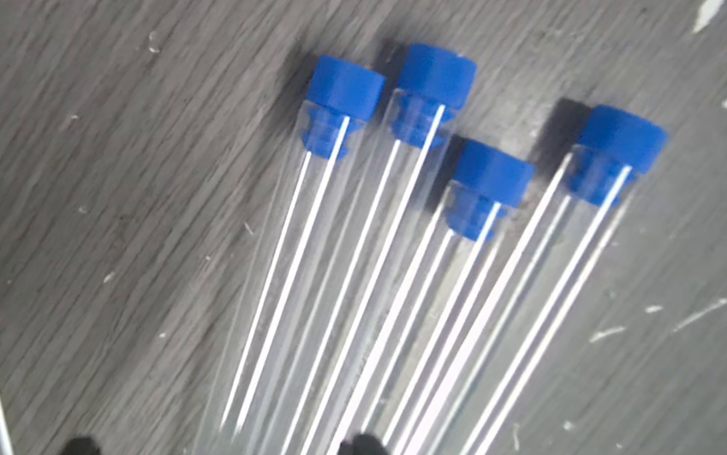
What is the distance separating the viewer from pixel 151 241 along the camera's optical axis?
13.4 cm

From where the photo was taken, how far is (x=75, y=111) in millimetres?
120

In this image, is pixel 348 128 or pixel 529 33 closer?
pixel 348 128

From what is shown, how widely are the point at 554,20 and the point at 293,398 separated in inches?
4.29

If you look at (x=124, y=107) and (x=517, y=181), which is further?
(x=517, y=181)

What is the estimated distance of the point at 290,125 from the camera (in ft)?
0.45

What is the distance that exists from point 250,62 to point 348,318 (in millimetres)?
66

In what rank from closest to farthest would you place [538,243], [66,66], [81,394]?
[66,66], [81,394], [538,243]

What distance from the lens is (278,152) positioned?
13.8 cm

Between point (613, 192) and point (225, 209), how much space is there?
89 millimetres

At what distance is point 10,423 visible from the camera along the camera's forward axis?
13.4 cm

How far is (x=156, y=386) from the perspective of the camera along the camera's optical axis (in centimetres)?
14.4

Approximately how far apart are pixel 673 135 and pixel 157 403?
0.14 metres

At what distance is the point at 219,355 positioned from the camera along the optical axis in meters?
0.15

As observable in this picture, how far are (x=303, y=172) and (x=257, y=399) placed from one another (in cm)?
5.7

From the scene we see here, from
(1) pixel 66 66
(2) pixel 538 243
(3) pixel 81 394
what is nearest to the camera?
(1) pixel 66 66

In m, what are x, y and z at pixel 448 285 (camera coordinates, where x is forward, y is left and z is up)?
(0.161, -0.019, -0.013)

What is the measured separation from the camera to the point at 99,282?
132 millimetres

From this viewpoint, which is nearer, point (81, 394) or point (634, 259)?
point (81, 394)

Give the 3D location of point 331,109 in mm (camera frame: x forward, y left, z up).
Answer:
(128, 8, 25)

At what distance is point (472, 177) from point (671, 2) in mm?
64

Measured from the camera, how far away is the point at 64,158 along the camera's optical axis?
122 millimetres

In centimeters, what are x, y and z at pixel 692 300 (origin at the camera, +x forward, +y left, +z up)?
(18.3, -8.1, -1.6)
